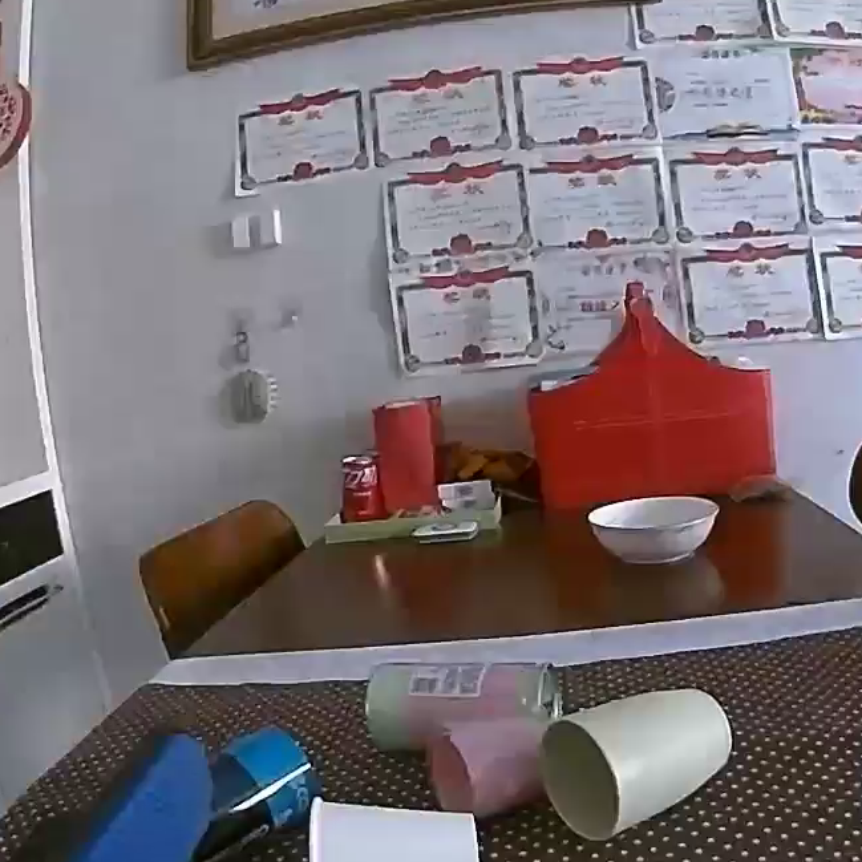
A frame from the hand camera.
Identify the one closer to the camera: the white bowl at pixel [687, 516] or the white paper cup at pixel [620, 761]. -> the white paper cup
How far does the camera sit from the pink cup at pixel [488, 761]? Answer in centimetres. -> It's about 48.4 cm away.
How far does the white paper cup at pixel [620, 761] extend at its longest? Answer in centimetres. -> That's around 12.2 cm.
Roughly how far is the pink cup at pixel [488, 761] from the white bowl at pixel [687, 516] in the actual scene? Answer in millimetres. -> approx 670 mm
